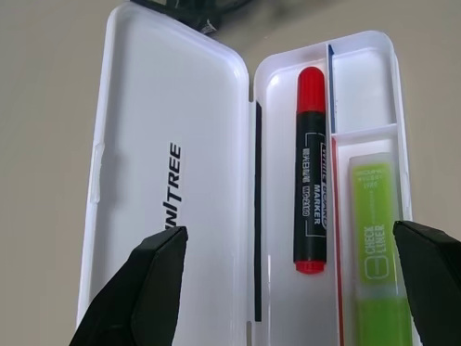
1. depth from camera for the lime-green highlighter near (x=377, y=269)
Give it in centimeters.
18.4 cm
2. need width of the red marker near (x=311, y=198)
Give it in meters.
0.017 m
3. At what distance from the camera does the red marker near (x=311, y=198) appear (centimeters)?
20.2 cm
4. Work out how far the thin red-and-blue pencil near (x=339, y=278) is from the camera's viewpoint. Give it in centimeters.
19.5 cm
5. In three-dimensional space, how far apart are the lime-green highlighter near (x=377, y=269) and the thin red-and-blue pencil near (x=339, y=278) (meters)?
0.021 m
